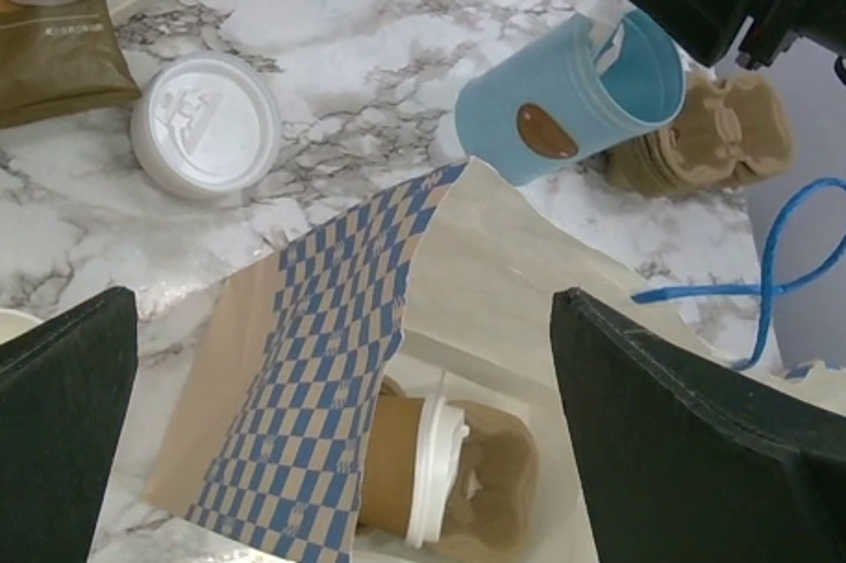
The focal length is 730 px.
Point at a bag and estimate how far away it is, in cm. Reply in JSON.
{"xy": [426, 289], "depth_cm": 42.1}
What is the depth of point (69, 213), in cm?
45.7
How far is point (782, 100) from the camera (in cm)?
75.0
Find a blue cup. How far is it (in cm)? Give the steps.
Position in the image: (569, 97)
Endpoints: (544, 37), (593, 154)
Apparent size = √((593 - 544)² + (154 - 37)²) = 127 px
Actual size ≈ 9.6 cm
Depth = focal length × actual size / apparent size = 730 × 9.6 / 127 = 55.2 cm
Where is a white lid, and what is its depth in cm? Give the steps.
Position in the image: (208, 119)
Endpoints: (132, 125), (280, 125)
Apparent size = 280 - 132 = 148 px
Actual size ≈ 9.9 cm
Depth = focal length × actual size / apparent size = 730 × 9.9 / 148 = 48.8 cm
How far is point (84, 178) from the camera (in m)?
0.466
